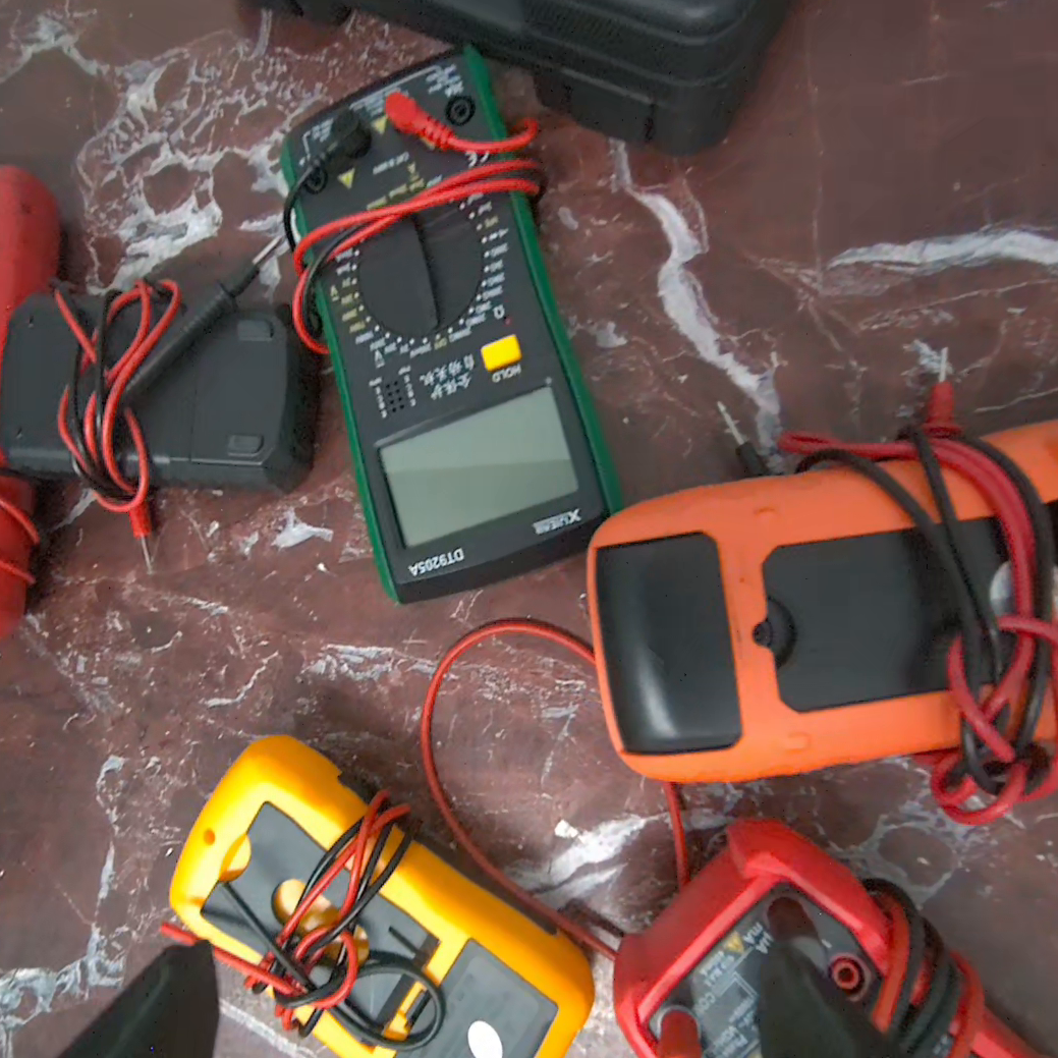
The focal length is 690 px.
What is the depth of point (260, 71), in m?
0.296
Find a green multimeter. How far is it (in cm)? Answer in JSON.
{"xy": [488, 489], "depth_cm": 23.3}
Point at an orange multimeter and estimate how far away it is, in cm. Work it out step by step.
Position in the image: (454, 1023)
Endpoints: (309, 1034), (441, 859)
Apparent size = sqrt((441 - 309)^2 + (1034 - 859)^2) = 219 px
True size ≈ 6.9 cm
Depth = focal length * true size / apparent size = 690 * 6.9 / 219 = 21.7 cm
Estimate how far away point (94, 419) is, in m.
0.246
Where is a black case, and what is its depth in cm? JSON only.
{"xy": [645, 60], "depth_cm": 21.0}
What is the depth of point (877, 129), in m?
0.238
